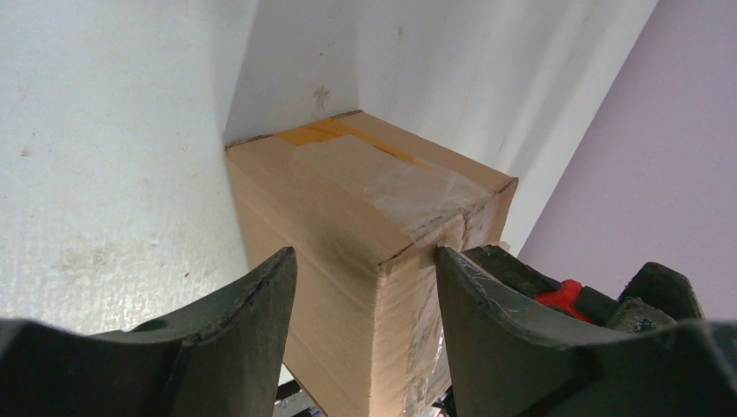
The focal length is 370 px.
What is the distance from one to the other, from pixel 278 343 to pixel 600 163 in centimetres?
74.8

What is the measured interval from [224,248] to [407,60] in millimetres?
174

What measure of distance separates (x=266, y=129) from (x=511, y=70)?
271mm

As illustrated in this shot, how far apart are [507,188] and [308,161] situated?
3.85 inches

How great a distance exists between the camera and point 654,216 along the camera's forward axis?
645 mm

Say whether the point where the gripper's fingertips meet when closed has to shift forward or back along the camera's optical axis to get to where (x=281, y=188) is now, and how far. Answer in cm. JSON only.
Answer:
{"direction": "forward", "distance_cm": 2.0}

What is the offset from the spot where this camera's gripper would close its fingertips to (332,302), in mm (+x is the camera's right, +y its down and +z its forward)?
(-14, 23, 12)

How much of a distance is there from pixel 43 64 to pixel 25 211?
6.0 centimetres

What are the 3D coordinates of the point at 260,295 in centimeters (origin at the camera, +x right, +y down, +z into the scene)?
(-2.9, 2.3, 9.9)

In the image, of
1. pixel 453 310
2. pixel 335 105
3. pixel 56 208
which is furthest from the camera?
pixel 335 105

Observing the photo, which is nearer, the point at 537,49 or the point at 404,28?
the point at 404,28

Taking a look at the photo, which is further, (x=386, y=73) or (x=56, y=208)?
(x=386, y=73)

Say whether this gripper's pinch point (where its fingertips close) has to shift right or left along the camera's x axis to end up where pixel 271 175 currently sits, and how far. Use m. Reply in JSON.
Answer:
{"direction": "left", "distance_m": 0.044}

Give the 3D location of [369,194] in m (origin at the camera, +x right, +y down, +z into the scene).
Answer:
(-0.001, -0.007, 0.164)

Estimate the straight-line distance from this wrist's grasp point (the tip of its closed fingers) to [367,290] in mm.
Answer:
17

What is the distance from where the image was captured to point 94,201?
0.17 meters

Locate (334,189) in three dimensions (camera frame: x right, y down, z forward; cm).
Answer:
(-1.6, -0.9, 16.6)

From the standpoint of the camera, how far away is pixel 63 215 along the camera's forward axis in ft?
0.52

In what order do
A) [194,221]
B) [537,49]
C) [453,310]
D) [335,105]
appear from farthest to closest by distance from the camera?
[537,49] > [335,105] > [194,221] > [453,310]

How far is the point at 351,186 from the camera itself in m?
0.17

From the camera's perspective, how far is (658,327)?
0.11 m

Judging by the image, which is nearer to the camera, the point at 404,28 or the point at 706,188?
the point at 404,28

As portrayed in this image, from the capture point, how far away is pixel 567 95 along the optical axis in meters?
0.51

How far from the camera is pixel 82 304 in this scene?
183 mm

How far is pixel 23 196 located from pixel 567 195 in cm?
78.8

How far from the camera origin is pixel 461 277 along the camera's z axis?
10.9 centimetres

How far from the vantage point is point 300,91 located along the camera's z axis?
211mm
